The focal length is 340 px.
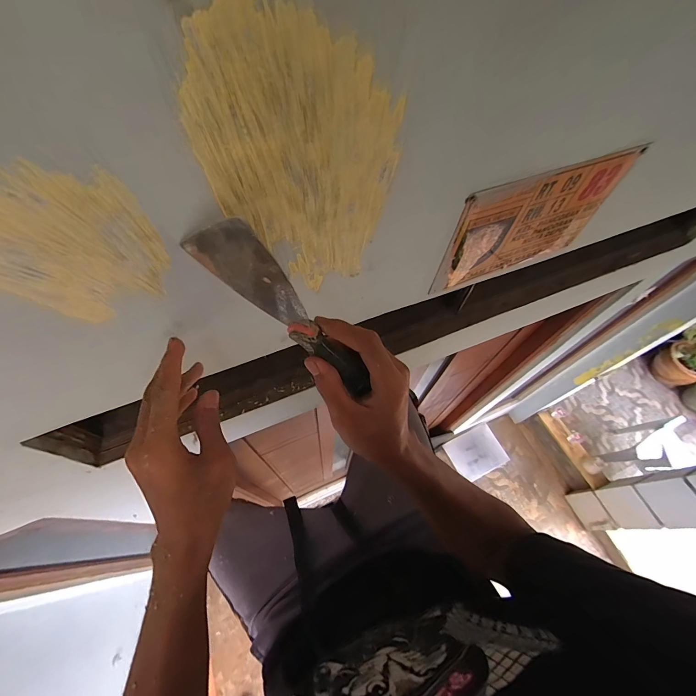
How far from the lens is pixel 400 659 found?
321mm

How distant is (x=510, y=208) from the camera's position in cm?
37.2

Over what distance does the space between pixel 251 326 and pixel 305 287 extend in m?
0.07

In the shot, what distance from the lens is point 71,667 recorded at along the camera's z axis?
114.3 centimetres

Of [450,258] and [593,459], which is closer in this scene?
[450,258]

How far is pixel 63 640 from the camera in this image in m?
1.15

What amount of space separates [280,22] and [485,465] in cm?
260.5

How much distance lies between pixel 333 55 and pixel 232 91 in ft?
0.19

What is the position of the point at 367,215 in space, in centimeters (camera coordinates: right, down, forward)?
(1.6, -11.4, 29.3)

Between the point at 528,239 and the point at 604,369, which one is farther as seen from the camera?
the point at 604,369

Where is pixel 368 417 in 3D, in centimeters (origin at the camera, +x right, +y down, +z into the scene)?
(1.7, 5.6, 27.2)

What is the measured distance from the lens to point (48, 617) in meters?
1.14

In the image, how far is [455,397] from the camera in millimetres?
1843

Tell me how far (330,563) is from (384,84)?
618 mm

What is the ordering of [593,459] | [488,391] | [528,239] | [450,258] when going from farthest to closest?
[593,459] → [488,391] → [528,239] → [450,258]

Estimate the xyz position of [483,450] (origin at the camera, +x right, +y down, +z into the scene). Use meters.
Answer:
(0.966, 0.725, 2.407)

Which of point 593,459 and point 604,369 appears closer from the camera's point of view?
point 604,369

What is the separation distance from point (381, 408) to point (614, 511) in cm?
266.9

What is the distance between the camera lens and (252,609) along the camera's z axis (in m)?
0.54

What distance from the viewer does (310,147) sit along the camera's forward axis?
22.2cm

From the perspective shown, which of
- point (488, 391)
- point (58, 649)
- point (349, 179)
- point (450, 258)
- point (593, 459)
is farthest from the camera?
point (593, 459)

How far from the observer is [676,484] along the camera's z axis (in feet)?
5.55

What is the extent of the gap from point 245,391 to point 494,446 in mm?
2308
